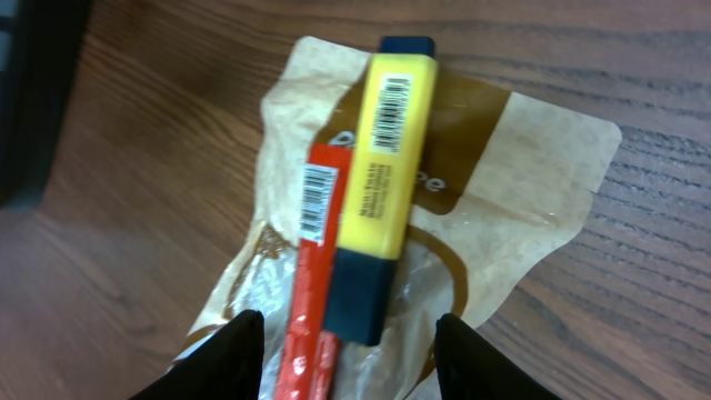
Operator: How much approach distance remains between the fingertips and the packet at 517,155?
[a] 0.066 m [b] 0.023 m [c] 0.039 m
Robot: a
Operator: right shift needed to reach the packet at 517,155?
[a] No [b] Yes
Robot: b
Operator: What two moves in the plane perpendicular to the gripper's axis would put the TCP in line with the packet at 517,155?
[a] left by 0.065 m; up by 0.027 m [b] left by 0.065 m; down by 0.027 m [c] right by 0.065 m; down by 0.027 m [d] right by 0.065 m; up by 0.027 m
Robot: d
